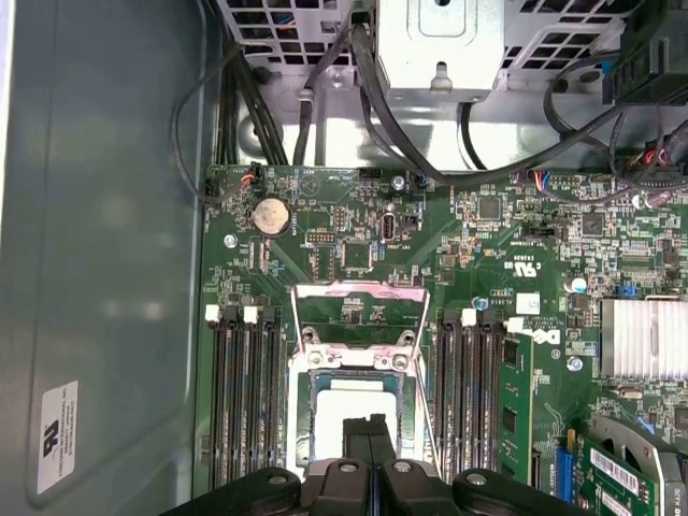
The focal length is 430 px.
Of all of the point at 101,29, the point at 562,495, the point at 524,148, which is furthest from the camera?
the point at 524,148

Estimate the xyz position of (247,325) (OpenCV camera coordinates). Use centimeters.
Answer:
(-5.1, 3.4, 23.1)

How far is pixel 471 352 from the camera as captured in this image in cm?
23.3

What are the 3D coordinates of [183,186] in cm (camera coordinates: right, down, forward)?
(-8.3, -4.0, 22.2)

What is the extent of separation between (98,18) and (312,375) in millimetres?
184

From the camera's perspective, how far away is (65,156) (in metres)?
0.131

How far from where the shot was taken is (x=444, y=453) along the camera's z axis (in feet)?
0.764

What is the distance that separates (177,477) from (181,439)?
0.024m

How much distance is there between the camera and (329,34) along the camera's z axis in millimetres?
221

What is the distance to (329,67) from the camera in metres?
0.254

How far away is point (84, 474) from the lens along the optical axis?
14.5cm

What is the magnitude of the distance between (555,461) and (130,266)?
0.782 ft

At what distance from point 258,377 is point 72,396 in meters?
0.109

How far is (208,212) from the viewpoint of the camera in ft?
0.804

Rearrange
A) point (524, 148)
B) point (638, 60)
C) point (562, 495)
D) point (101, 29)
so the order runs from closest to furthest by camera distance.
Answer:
1. point (101, 29)
2. point (638, 60)
3. point (562, 495)
4. point (524, 148)

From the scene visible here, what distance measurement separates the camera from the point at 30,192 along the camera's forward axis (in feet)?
0.383

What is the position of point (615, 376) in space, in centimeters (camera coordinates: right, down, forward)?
(14.5, 6.1, 22.4)

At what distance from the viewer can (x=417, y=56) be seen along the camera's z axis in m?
0.162

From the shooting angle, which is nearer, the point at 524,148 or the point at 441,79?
the point at 441,79

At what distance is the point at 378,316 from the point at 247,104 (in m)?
0.148

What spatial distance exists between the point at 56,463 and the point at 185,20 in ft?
0.673

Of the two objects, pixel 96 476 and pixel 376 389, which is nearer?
pixel 96 476

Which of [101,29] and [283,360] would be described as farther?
[283,360]
